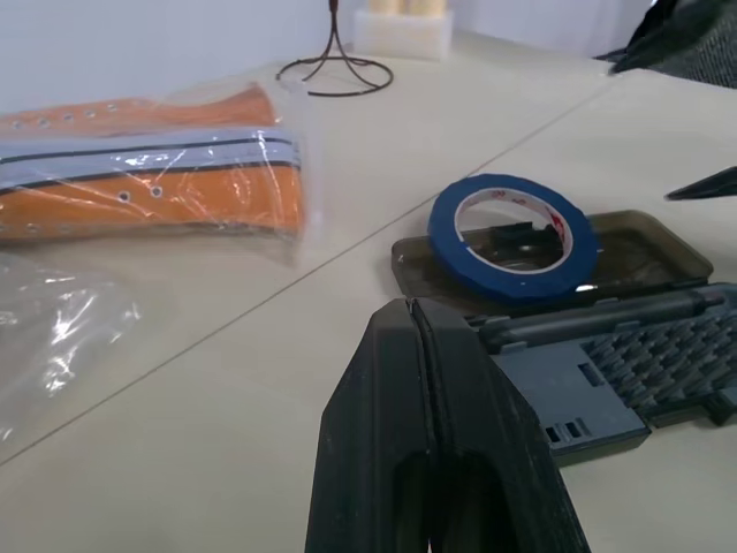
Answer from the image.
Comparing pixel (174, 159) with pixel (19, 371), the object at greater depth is pixel (174, 159).
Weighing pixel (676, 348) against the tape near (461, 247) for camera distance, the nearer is pixel (676, 348).
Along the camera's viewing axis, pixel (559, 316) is 25 cm out.
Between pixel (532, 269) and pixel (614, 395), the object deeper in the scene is pixel (532, 269).
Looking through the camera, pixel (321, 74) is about 60 cm away.
